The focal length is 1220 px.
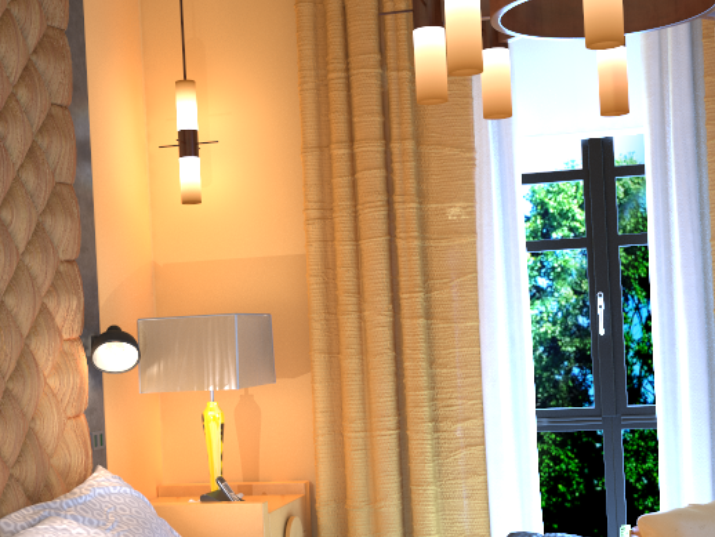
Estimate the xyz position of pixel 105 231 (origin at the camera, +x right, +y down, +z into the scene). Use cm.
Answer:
(-105, -15, 512)

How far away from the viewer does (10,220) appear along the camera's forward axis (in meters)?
4.18

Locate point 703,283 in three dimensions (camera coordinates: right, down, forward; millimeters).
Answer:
(1380, 62, 4911)

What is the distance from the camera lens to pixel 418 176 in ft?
17.0

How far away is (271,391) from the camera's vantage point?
5.44m

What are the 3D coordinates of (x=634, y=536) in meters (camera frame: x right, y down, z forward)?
(0.94, 0.91, 4.11)

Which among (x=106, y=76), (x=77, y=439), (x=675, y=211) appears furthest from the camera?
(x=106, y=76)

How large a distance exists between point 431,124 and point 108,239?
144 centimetres

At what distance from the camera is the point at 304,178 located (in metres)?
5.24

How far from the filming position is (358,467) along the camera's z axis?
16.8 feet

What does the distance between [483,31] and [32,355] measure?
1.90m

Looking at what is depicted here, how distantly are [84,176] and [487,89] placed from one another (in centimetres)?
189

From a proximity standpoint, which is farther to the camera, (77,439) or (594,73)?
(594,73)

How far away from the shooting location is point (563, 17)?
11.7 ft

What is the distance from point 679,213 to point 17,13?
2636 mm

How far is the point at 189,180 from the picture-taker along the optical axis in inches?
209

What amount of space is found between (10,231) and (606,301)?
257 centimetres

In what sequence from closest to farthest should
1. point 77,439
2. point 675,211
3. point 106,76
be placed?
point 77,439 → point 675,211 → point 106,76

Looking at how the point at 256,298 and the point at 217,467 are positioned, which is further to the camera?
the point at 256,298

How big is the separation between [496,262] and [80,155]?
1.73m

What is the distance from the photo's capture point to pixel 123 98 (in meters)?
5.40

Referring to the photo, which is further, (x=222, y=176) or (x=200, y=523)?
(x=222, y=176)

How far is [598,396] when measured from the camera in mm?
5360
